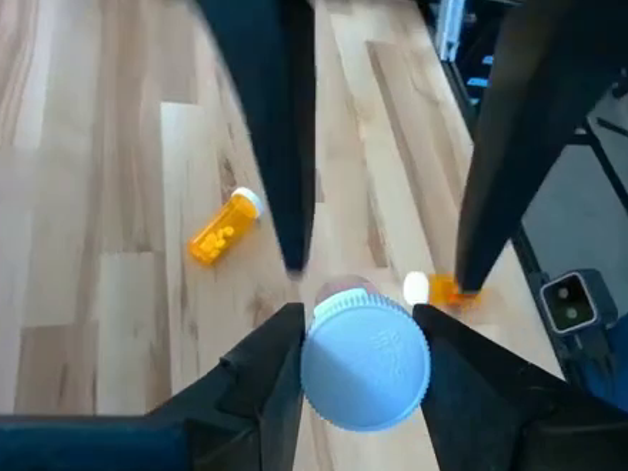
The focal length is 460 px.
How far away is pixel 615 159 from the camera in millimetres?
1993

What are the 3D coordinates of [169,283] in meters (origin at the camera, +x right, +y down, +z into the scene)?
(-0.102, 0.034, 0.328)

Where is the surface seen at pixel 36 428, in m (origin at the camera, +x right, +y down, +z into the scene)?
(-0.021, 0.014, 0.034)

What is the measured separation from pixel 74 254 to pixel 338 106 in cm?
27.6

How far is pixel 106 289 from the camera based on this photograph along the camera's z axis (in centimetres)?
31.4

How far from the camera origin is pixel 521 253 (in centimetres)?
43.4

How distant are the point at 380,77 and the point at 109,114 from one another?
276 millimetres

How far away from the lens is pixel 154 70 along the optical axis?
1.374ft

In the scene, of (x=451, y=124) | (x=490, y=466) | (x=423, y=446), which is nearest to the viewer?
(x=490, y=466)

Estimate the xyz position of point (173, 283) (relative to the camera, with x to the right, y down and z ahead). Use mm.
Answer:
(-99, 34, 329)

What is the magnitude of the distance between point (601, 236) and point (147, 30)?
1806mm

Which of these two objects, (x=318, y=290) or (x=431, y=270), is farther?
(x=431, y=270)

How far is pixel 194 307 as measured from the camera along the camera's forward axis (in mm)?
325

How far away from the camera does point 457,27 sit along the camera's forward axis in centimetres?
55.0

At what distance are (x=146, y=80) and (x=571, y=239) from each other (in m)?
1.674

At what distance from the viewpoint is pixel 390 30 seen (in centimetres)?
54.8

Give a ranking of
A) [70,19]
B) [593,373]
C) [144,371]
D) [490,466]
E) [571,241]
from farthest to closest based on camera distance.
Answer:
[571,241], [70,19], [593,373], [144,371], [490,466]

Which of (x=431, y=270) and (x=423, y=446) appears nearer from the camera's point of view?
(x=423, y=446)

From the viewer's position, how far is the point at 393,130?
46.6cm

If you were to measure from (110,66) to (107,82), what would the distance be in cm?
1.9

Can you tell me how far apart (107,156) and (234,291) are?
148 millimetres

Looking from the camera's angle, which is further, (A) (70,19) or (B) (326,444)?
(A) (70,19)

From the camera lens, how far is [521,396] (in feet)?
0.207
